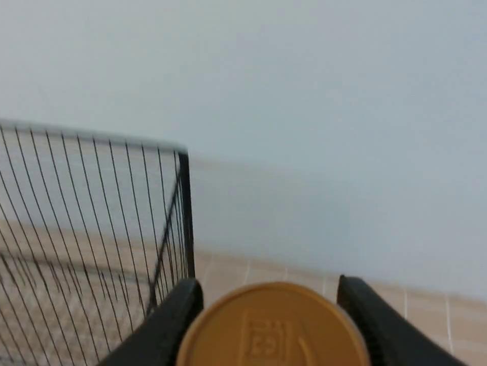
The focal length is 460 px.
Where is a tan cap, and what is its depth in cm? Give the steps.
Pixel: (273, 330)
Edge pixels: (191, 323), (354, 323)
Size in the image = 354 − 191 = 163 px
Real size ≈ 2.8 cm
Depth = focal length × real size / size in the image = 460 × 2.8 / 163 = 7.9 cm
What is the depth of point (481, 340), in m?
0.517
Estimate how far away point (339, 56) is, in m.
0.401
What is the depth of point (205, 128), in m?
0.477
